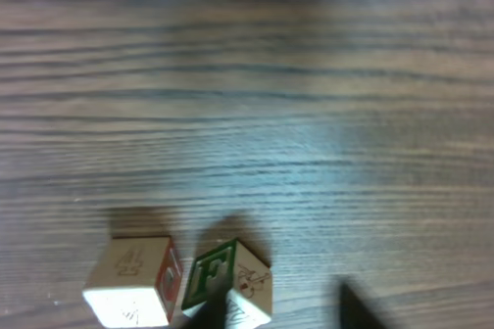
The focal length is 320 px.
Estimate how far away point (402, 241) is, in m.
0.162
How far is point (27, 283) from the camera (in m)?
0.173
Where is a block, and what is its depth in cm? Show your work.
Location: (133, 283)
Endpoints: (86, 282), (179, 282)
Span in the image = 179 − 86 = 93 px
Actual span ≈ 4.1 cm
Distance = focal length × actual span / span in the image = 320 × 4.1 / 93 = 14.1 cm
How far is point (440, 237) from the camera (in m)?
0.162
